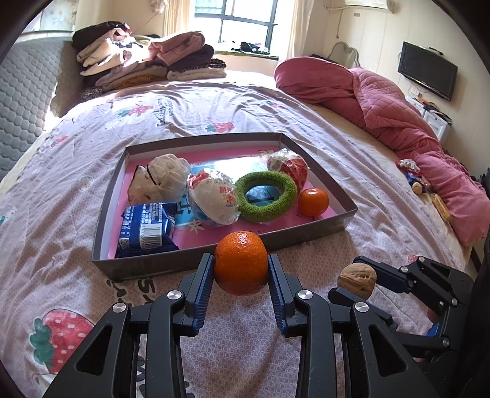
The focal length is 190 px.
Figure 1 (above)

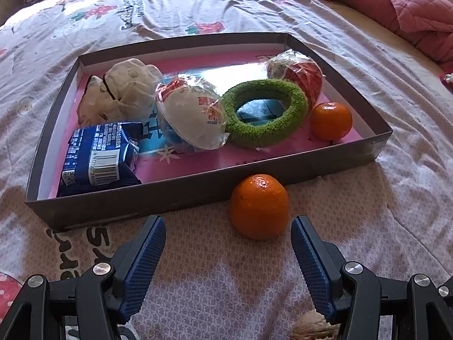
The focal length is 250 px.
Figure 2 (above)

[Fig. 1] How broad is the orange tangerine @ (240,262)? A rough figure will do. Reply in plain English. roughly 31 mm
